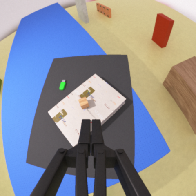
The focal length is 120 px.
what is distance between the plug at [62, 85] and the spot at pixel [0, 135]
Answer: 168.9 cm
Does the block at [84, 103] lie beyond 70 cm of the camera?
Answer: no
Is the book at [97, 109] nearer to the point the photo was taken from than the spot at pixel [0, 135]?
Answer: yes
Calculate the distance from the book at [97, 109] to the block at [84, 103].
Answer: 4.4 cm
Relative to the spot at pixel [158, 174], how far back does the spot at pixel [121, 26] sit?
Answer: 125.7 cm
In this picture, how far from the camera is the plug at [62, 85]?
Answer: 41.4 cm
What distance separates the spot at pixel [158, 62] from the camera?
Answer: 159.1 cm
